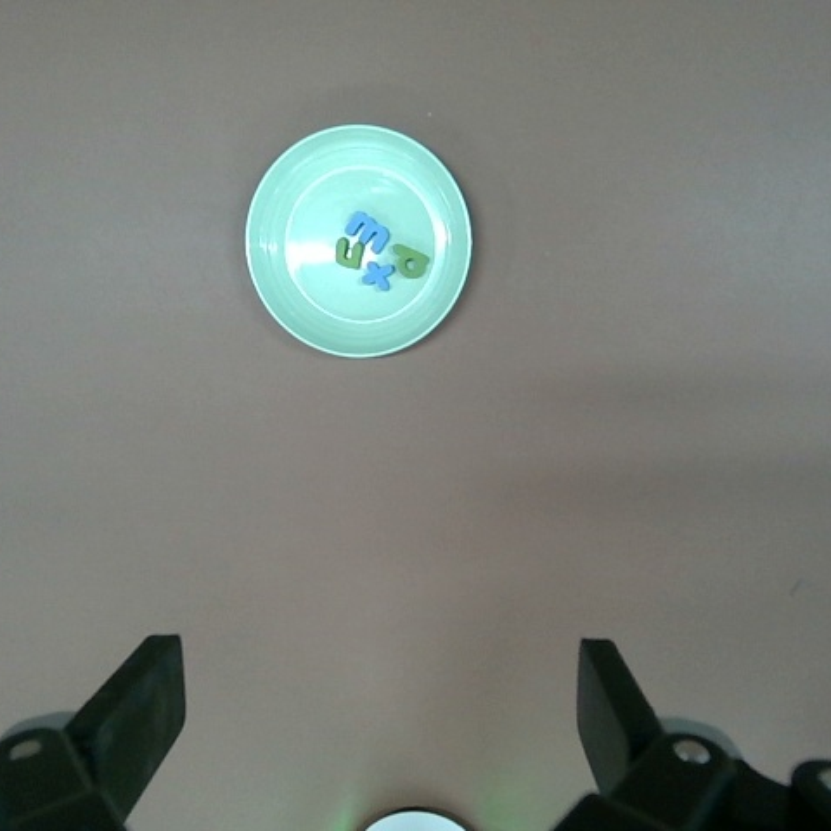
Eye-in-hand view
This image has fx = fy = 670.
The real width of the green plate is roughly 20.0 centimetres.
